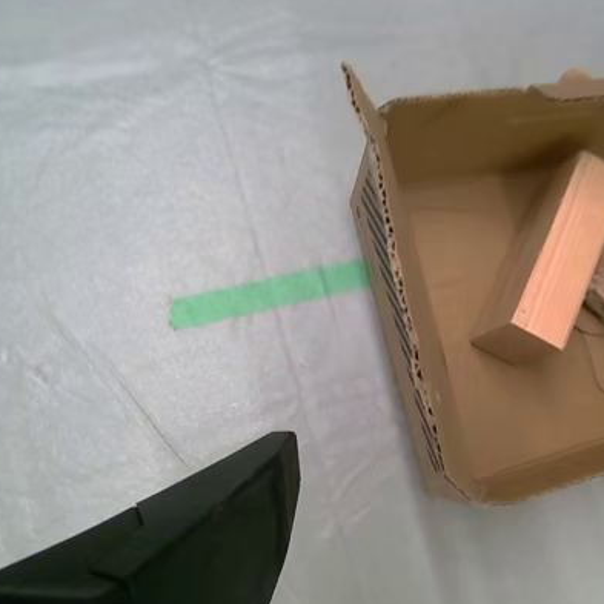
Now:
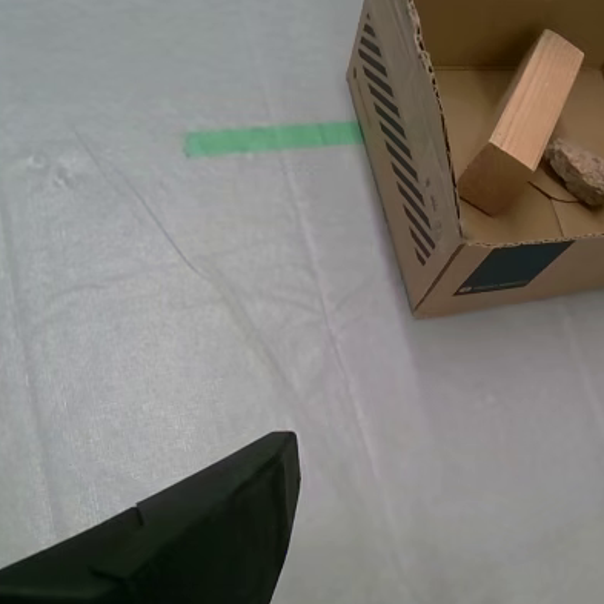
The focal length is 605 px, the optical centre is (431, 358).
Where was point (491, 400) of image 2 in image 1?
[509, 581]
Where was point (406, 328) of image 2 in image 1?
[420, 508]
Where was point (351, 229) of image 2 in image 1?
[357, 396]
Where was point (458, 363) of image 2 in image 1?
[475, 543]
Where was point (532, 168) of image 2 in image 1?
[561, 344]
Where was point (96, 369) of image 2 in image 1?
hidden
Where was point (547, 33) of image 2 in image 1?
[584, 156]
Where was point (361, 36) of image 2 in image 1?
[363, 185]
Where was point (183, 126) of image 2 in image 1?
[168, 291]
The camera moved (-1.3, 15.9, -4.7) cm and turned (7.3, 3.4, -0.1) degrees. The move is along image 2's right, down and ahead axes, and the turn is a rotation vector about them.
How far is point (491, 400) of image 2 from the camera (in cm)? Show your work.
Same point in image 1: (509, 581)
Lens distortion: small
Corrected for the turn = (509, 581) rotated by (-7.3, -3.4, 0.1) degrees = (476, 672)
Parallax in y = 672 - 400 = 272 px
Pixels from centre = 672 - 358 = 314 px
Depth = (focal length · move down - pixels from centre · move ahead) / parallax = (605 · 15.9 - 314 · (-4.7)) / 272 = (9619.5 - (-1475.8)) / 272 = 11095.3 / 272 = 40.8 cm
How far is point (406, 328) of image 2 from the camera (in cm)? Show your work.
Same point in image 1: (420, 508)
Lens distortion: small
Corrected for the turn = (420, 508) rotated by (-7.3, -3.4, 0.1) degrees = (382, 594)
Parallax in y = 594 - 328 = 266 px
Pixels from centre = 594 - 358 = 236 px
Depth = (focal length · move down - pixels from centre · move ahead) / parallax = (605 · 15.9 - 236 · (-4.7)) / 266 = (9619.5 - (-1109.2)) / 266 = 10728.7 / 266 = 40.3 cm
